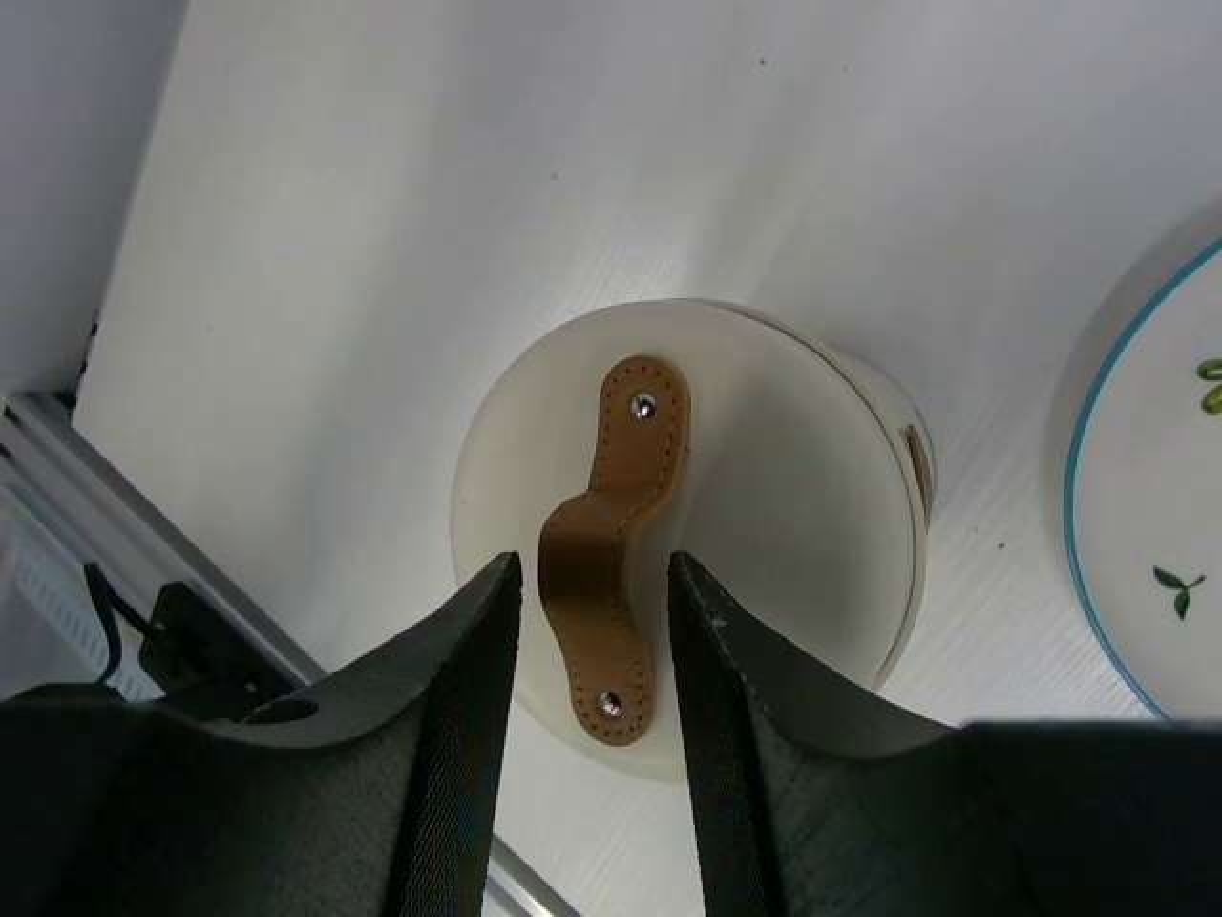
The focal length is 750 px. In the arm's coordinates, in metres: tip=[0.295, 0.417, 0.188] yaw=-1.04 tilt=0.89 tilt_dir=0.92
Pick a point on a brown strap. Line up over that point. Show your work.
Brown strap: pixel (587, 539)
Going straight down, the gripper lands at: (592, 566)
Offset right in the picture ≈ 0.003 m
Offset up in the picture ≈ 0.007 m
Picture right, in the arm's axes = (cos(yaw), sin(yaw)) = (cos(-1.04), sin(-1.04)) = (0.506, -0.862)
Picture up, in the arm's axes = (-sin(yaw), cos(yaw)) = (0.862, 0.506)
Move = offset right × picture right + offset up × picture up = 0.003 × (0.506, -0.862) + 0.007 × (0.862, 0.506) = (0.008, 0.001) m
New position = tip + move = (0.295, 0.417) + (0.008, 0.001) = (0.303, 0.418) m
Distance to move = √(0.008² + 0.001²) = 0.008 m
Lined up already (within 0.02 m)? 0.008 < 0.02, so yes
